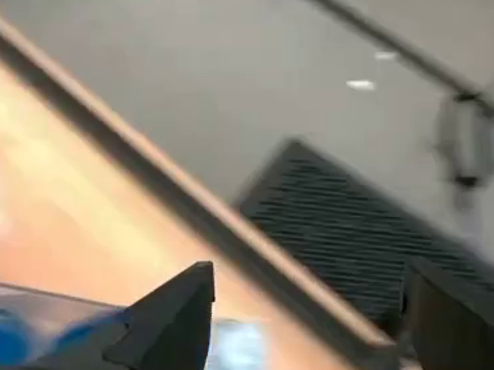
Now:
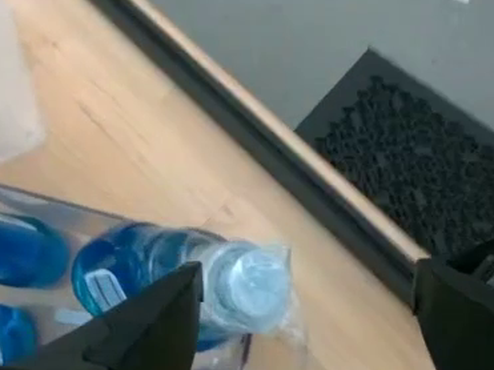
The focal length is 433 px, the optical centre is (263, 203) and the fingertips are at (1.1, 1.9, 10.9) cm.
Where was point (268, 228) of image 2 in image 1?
[226, 303]
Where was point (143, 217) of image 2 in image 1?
[107, 299]
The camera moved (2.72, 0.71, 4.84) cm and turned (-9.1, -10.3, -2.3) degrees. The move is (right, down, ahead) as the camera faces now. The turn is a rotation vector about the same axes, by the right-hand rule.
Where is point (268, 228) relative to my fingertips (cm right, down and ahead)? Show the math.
Match in image 1: (226, 303)
Lens distortion: small
Corrected for the turn = (226, 303) rotated by (9.1, 10.3, 2.3) degrees = (302, 232)
Shift in x = 302 - 268 = 34 px
Pixels from centre = 302 - 263 = 39 px
Depth = (focal length * move right - pixels from centre * move ahead) / shift = (433 * 2.72 - 39 * 4.84) / 34 = (1177.76 - 188.76) / 34 = 989 / 34 = 29.1 cm
Right of the camera = (x - centre x) * depth / focal length = (268 - 263) * 29.1 / 433 = 0.3 cm
Down from the camera = (y - centre y) * depth / focal length = (228 - 203) * 29.1 / 433 = 1.7 cm
From the fingertips = (right, down, depth) - fingertips = (0.3, 1.7, 29.1) - (1.1, 1.9, 10.9) = (-0.8, -0.2, 18.2) cm
Between the fingers? no
